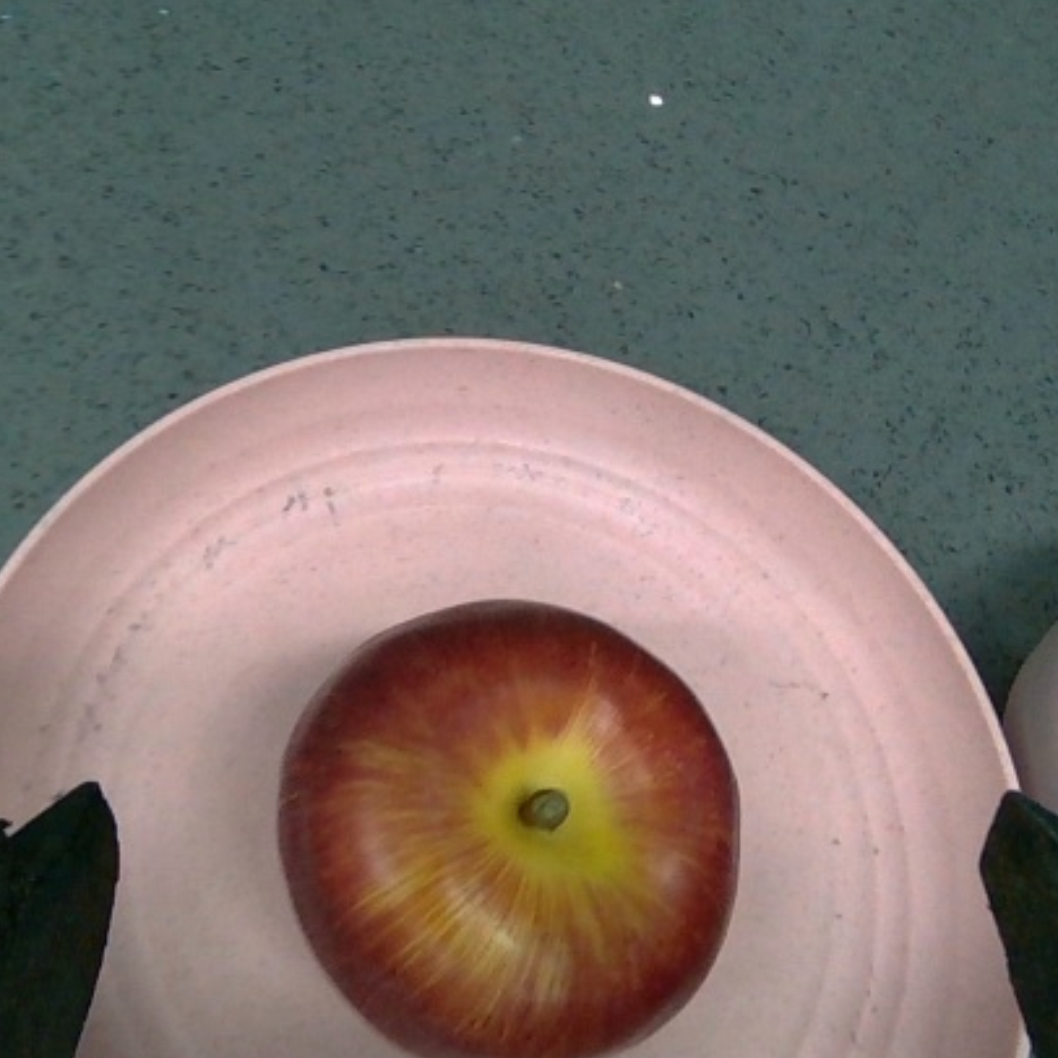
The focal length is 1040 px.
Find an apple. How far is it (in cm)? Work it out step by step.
Location: (512, 806)
Endpoints: (280, 836), (736, 836)
Span in pixels = 736 - 280 = 456 px
Physical span ≈ 7.1 cm
Depth = focal length · physical span / span in pixels = 1040 · 7.1 / 456 = 16.2 cm
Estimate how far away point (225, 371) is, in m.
0.27
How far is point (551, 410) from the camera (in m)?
0.25
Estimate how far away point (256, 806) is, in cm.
21.9
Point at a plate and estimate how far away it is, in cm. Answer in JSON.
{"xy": [345, 493], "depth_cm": 24.4}
